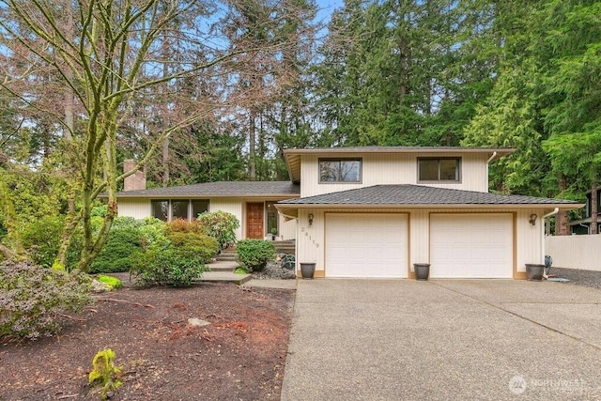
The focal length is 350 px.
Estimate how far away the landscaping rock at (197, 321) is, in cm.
433.6
